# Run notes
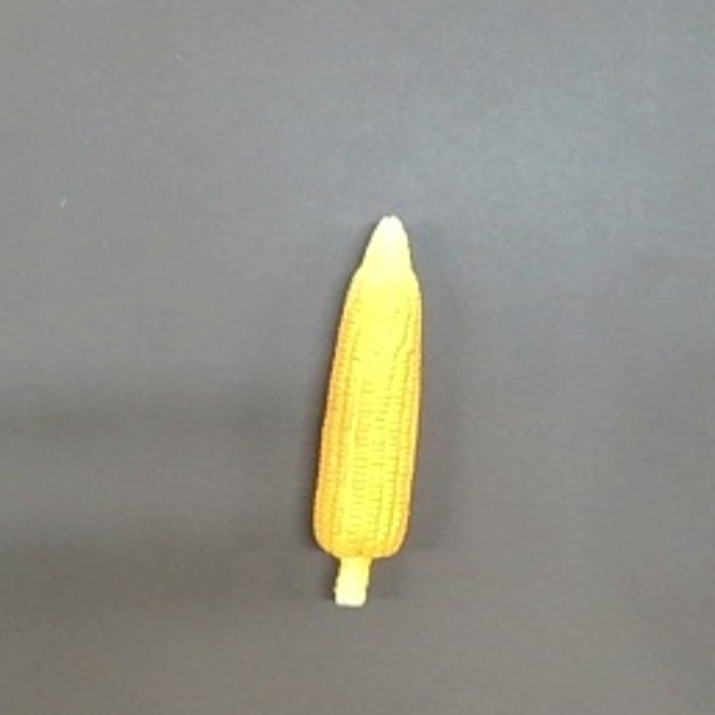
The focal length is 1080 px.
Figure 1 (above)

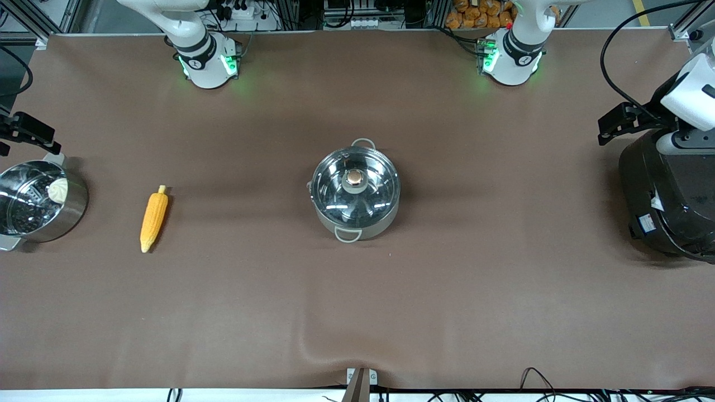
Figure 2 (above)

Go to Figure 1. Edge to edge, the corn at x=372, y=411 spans 0.050 metres.
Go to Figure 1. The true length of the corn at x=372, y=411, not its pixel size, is 0.211 metres.
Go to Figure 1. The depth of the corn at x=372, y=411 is 0.549 metres.
